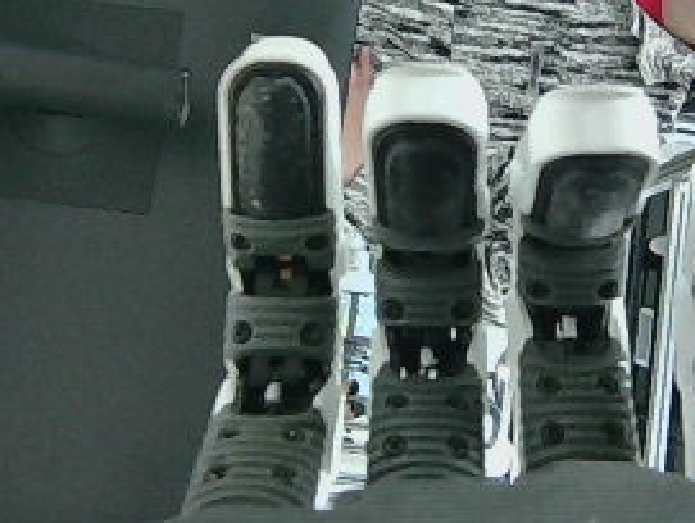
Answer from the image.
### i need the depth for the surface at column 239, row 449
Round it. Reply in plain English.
The surface at column 239, row 449 is at a depth of 18 cm.

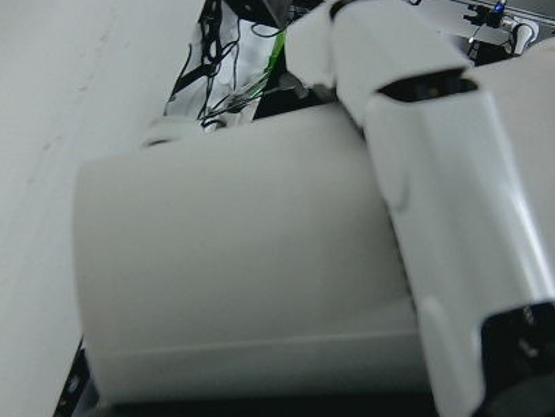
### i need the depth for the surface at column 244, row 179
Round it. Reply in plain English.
The surface at column 244, row 179 is at a depth of 11 cm.

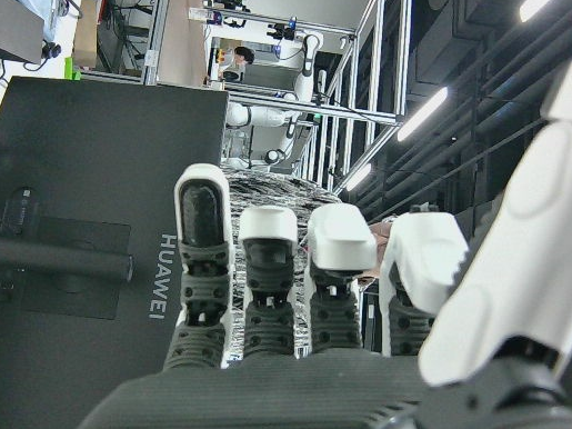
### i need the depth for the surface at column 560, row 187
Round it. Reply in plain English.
The surface at column 560, row 187 is at a depth of 10 cm.

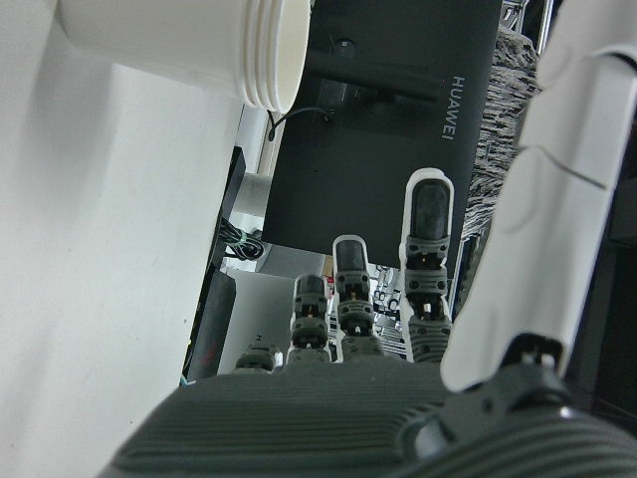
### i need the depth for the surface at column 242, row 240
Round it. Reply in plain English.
The surface at column 242, row 240 is at a depth of 72 cm.

